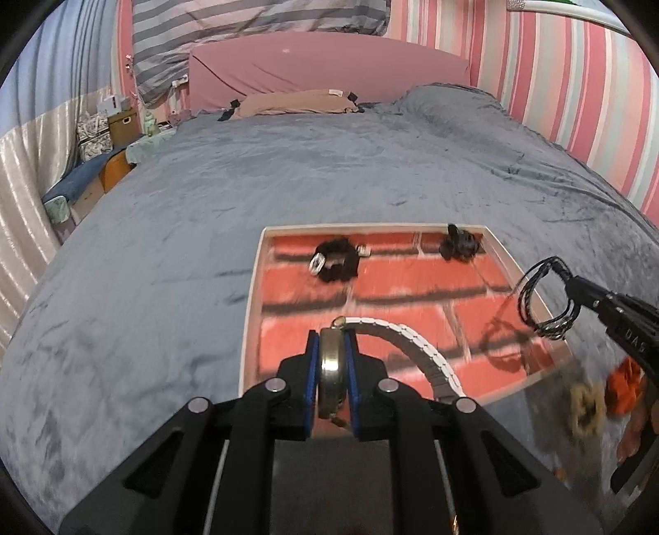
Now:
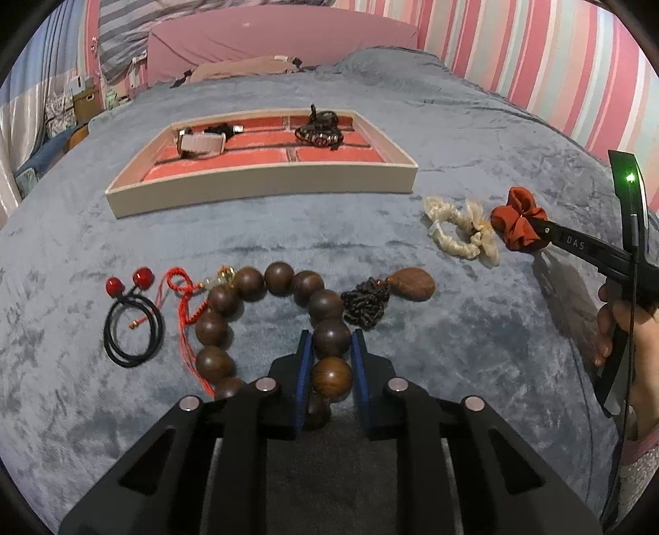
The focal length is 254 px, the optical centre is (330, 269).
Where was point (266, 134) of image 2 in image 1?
[401, 263]
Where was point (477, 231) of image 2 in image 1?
[595, 413]
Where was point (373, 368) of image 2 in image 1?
on the gripper
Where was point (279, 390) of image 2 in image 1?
on the gripper
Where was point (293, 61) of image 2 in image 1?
[349, 96]
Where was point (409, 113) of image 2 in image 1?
[505, 196]
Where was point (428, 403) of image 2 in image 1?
on the gripper
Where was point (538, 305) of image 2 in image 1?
[610, 455]
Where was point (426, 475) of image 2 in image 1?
on the gripper
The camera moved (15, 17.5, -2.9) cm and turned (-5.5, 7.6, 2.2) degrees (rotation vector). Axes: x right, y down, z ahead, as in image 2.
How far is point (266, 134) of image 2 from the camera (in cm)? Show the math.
Same point in image 1: (401, 263)
Lens distortion: too large to triangulate
Depth by eye ≈ 35.4 cm
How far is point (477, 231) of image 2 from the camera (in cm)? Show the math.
Same point in image 1: (595, 413)
Lens distortion: too large to triangulate
Depth by eye ≈ 20.6 cm
